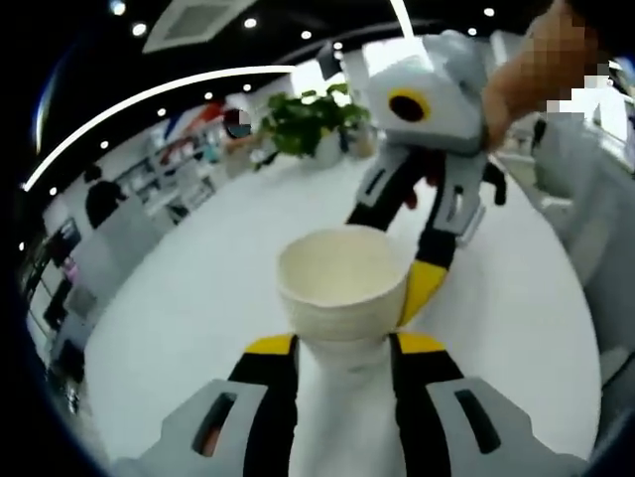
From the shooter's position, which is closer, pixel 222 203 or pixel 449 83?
pixel 449 83

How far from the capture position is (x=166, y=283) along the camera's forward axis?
1.252ft

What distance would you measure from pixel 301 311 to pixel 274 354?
2.6 centimetres

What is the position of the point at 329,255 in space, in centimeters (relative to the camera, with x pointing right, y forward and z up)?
(-0.6, 13.5, -0.7)

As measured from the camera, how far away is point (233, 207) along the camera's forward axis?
2.092ft

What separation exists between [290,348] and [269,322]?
16.4cm

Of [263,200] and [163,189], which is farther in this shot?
[163,189]

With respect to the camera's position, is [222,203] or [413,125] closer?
[413,125]

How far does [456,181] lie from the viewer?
4.78 inches

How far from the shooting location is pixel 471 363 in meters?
0.140

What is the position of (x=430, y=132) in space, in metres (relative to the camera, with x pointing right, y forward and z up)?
(0.059, 0.115, 0.073)

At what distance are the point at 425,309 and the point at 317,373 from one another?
0.416 feet

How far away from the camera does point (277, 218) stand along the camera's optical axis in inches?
18.37

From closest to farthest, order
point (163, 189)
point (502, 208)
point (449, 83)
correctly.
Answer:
point (449, 83) → point (502, 208) → point (163, 189)

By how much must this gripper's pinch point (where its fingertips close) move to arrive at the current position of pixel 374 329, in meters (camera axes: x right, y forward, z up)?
(0.021, -0.021, 0.006)

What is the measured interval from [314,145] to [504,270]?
0.607m

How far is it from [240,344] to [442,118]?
29.4 cm

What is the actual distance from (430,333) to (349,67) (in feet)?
19.513

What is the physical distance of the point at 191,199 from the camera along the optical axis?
213.7cm

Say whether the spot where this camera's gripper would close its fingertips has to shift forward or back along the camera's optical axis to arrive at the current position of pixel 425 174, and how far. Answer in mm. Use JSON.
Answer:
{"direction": "forward", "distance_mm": 42}

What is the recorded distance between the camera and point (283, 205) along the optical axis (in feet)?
1.687

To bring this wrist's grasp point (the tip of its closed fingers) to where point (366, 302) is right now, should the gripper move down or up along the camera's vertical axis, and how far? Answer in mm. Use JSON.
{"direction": "up", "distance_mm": 24}

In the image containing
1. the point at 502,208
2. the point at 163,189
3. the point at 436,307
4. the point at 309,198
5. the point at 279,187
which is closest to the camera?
the point at 436,307

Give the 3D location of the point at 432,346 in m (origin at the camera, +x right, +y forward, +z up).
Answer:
(0.044, 0.084, -0.048)

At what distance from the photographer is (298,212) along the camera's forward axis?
0.459 metres

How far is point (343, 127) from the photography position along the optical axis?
2.121 ft

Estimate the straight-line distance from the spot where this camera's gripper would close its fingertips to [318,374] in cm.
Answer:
9.1
